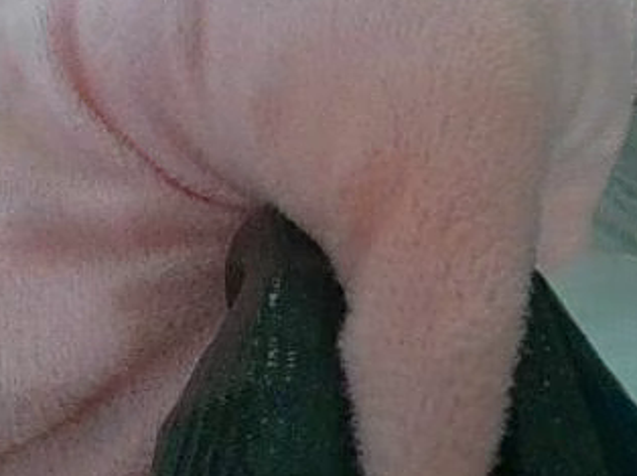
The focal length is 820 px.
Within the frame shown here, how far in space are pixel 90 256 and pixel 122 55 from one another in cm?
2.5

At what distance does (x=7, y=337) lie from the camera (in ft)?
0.32

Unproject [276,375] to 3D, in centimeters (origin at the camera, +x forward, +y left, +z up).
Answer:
(6.2, 0.3, -1.0)

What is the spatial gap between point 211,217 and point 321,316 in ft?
0.13

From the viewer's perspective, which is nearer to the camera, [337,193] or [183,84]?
[337,193]

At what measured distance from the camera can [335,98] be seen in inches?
2.80

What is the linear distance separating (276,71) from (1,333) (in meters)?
0.05

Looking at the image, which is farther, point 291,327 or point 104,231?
point 104,231

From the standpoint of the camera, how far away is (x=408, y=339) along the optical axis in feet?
0.20

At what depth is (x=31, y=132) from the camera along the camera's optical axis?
11.1cm

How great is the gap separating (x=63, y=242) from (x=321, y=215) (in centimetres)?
4.6

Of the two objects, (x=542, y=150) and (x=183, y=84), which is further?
(x=183, y=84)

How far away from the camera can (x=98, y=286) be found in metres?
0.10

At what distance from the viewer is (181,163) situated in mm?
100

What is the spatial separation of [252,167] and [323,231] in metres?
0.01

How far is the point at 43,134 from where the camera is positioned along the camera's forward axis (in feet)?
0.36

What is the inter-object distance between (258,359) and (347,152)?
0.02m

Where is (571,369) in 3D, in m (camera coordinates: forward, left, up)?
(0.063, -0.019, -0.010)

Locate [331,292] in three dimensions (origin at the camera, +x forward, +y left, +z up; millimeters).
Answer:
(69, -1, -4)

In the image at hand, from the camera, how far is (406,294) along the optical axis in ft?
0.21

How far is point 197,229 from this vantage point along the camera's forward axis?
10.3cm
